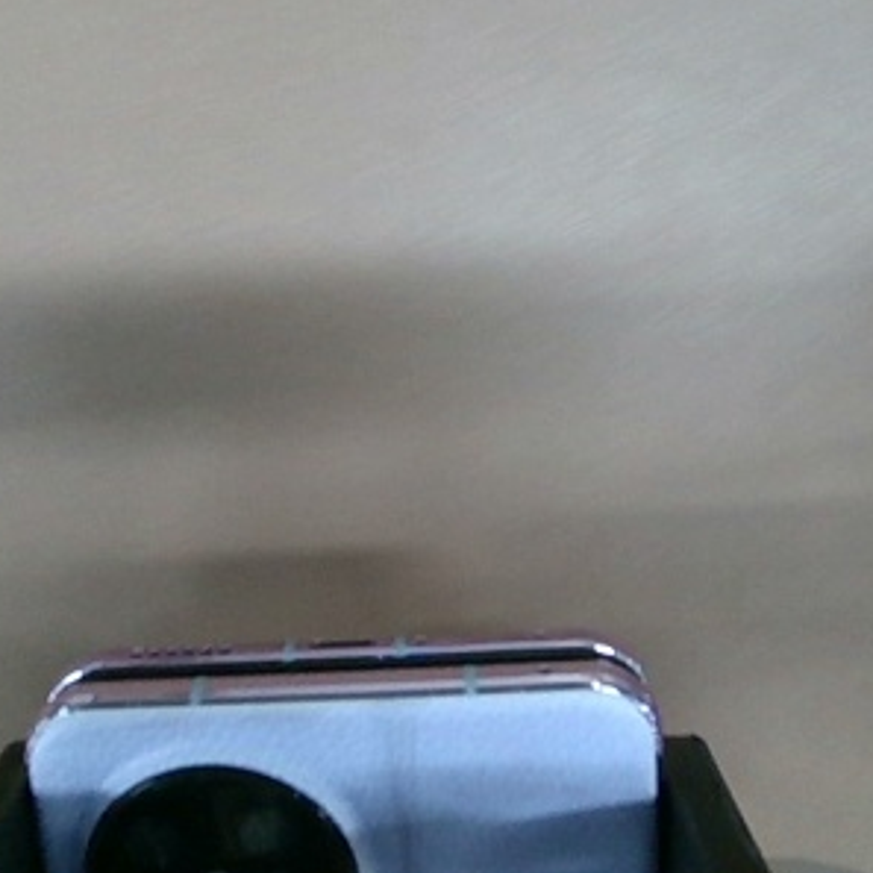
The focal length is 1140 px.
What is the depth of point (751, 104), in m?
0.21
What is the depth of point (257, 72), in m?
0.21
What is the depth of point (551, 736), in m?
0.13
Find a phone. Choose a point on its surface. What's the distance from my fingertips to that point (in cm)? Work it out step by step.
Where the fingertips would meet: at (358, 771), depth ~ 16.4 cm
Phone: at (345, 868), depth ~ 12.9 cm
Forward = object depth - fingertip depth = 12.9 - 16.4 = -3.5 cm
Right of the fingertips ~ 0.1 cm
Down from the fingertips ~ -0.2 cm
Straight-line distance = sqrt(forward**2 + right**2 + down**2) = sqrt((-3.5)**2 + 0.1**2 + (-0.2)**2) = 3.5 cm
